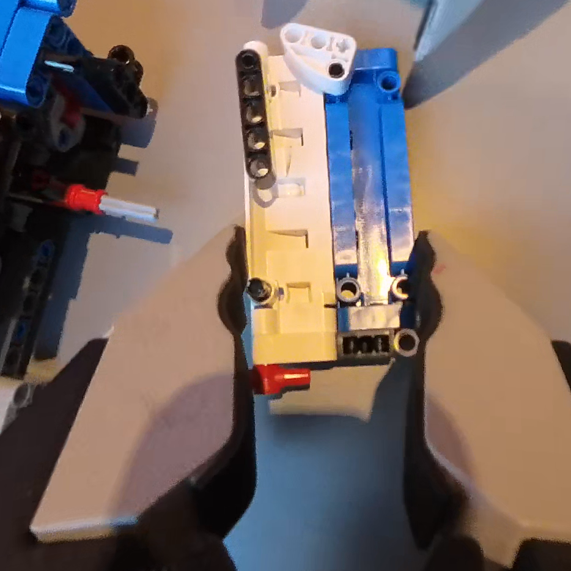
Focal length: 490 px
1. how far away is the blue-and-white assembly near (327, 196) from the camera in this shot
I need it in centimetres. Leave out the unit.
14.5
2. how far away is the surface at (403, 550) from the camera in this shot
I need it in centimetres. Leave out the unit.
13.8
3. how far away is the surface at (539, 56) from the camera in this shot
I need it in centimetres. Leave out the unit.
15.5
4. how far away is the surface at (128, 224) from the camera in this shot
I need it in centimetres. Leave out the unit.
16.1
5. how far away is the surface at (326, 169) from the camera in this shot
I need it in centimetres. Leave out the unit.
14.6
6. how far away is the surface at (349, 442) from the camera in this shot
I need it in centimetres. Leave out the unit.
14.4
